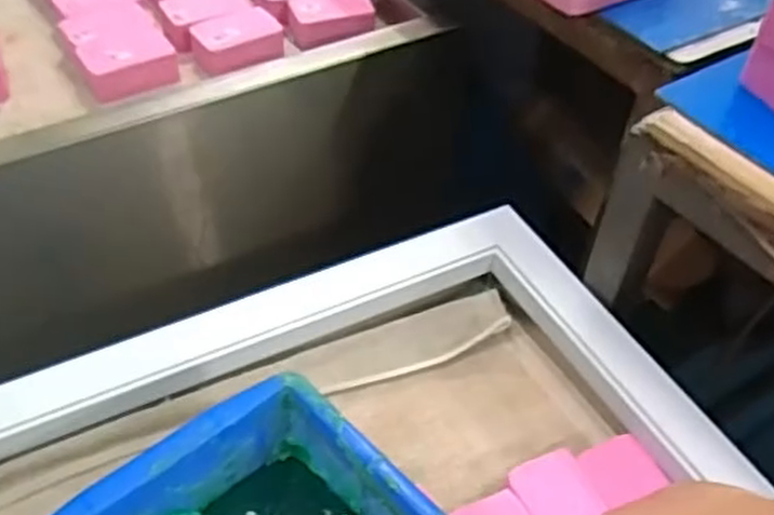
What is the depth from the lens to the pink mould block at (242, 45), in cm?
69.2
